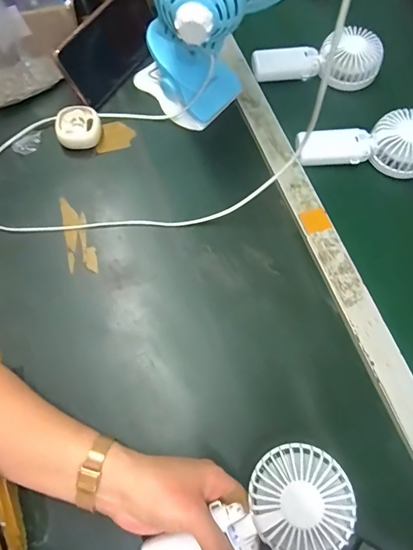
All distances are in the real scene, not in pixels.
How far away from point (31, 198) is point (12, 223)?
39mm

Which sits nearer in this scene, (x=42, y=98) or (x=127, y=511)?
(x=127, y=511)

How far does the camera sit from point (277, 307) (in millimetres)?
436

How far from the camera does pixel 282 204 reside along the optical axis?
488 mm

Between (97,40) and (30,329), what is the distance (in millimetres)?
452

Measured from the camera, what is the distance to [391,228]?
80.5 centimetres

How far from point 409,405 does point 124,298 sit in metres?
0.324

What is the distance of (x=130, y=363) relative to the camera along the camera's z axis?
416 millimetres

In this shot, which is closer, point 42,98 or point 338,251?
point 338,251

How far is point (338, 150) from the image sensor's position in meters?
0.503

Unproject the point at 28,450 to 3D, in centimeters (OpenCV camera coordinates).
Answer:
(-14.9, 14.7, 32.8)

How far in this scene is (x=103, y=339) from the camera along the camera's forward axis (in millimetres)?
422

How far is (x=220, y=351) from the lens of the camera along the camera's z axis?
16.51 inches

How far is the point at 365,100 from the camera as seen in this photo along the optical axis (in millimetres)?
643

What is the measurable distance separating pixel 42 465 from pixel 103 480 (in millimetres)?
57

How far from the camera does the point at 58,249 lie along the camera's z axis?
45.4cm

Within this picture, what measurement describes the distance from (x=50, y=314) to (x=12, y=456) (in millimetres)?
147

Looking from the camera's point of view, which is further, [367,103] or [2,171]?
[367,103]

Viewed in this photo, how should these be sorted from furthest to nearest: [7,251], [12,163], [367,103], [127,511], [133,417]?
[367,103], [12,163], [7,251], [133,417], [127,511]

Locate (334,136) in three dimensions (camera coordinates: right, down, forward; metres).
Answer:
(0.164, -0.178, 0.502)

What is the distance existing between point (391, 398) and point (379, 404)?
0.064ft

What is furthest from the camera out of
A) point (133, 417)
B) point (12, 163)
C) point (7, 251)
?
point (12, 163)

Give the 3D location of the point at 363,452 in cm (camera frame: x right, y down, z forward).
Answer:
(15.9, 18.0, 39.6)
